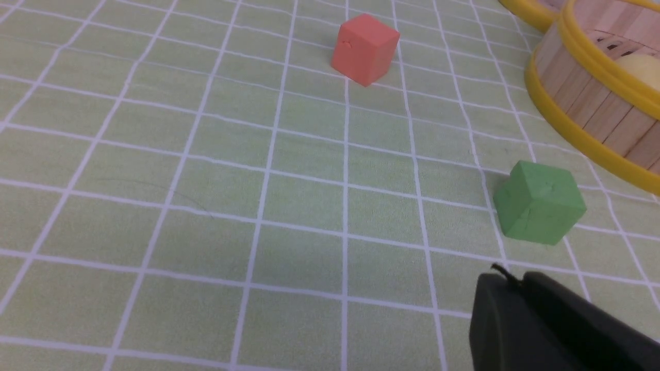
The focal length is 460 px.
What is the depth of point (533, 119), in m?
0.384
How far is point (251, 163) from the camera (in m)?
0.278
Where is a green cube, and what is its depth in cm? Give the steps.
Location: (539, 202)
Endpoints: (531, 242), (547, 165)
Span in pixels = sqrt((547 - 531)^2 + (242 - 165)^2) = 79 px
Real span ≈ 4.8 cm
Depth = focal length * real span / span in pixels = 460 * 4.8 / 79 = 27.9 cm
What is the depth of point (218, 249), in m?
0.233
